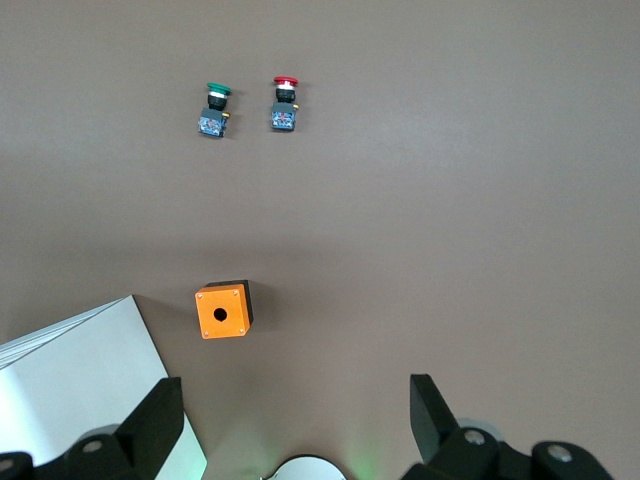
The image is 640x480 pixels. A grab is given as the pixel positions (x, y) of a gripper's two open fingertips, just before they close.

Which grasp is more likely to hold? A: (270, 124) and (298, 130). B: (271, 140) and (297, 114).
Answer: A

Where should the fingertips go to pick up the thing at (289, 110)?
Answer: [[269, 103], [304, 106]]

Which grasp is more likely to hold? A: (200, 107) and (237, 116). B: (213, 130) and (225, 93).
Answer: A

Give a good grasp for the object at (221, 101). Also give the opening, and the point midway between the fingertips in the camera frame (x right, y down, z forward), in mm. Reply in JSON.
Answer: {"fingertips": [[201, 106], [236, 117]], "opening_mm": 59, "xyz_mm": [-167, -210, 624]}

